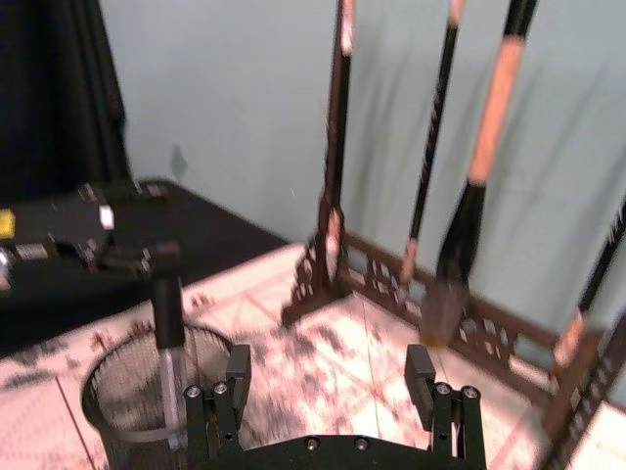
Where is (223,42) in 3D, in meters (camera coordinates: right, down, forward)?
(-0.133, -0.294, 0.584)

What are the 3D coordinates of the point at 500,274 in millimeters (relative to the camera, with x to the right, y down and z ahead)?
(193, 40, 390)

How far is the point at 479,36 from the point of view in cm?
34.2

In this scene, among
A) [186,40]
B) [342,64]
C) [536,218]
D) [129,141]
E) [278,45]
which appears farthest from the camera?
[129,141]

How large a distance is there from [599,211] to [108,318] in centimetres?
48.1

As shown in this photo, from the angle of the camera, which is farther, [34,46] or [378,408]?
[34,46]

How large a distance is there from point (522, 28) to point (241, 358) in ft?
0.739

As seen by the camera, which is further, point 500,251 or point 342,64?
point 500,251

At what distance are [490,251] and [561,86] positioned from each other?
0.161 metres

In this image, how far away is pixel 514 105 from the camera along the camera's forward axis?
0.338 m

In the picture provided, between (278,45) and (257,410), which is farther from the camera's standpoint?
(278,45)

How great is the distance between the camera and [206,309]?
43.7 cm

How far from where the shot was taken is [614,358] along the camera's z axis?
0.227 meters

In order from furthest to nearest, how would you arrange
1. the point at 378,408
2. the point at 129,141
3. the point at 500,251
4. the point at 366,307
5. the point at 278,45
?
the point at 129,141
the point at 278,45
the point at 366,307
the point at 500,251
the point at 378,408

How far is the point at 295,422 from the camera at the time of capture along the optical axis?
0.311 m

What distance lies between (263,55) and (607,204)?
17.43 inches

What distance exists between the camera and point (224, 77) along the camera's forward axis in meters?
0.608

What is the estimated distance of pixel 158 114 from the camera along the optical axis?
31.07 inches

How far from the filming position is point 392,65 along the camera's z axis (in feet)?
1.338

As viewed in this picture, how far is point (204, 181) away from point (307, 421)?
54.1cm

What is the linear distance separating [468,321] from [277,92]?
0.394m

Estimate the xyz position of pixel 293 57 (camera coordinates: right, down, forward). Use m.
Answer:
(-0.022, -0.232, 0.499)

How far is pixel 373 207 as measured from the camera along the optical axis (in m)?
0.483
